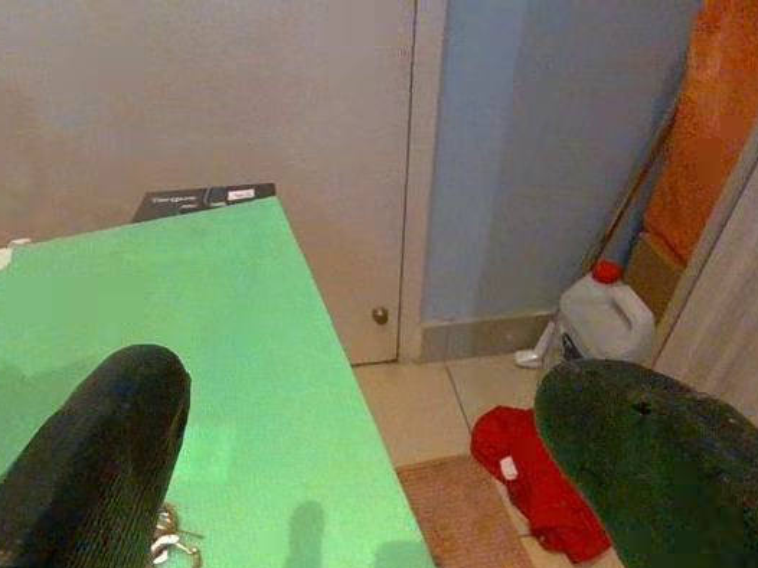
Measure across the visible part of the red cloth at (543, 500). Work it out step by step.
Actual size ≈ 26.1 cm
Edges: (490, 413), (581, 561)
Apparent size = √((581 - 490)² + (561 - 413)²) = 174 px
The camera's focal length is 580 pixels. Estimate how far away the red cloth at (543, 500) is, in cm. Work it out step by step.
Depth = focal length · actual size / apparent size = 580 · 26.1 / 174 = 87.0 cm
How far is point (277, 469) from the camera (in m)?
0.313
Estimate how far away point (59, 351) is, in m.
0.396
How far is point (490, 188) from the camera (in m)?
0.909
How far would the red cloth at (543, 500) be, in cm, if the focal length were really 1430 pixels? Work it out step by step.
Depth = focal length · actual size / apparent size = 1430 · 26.1 / 174 = 214.5 cm
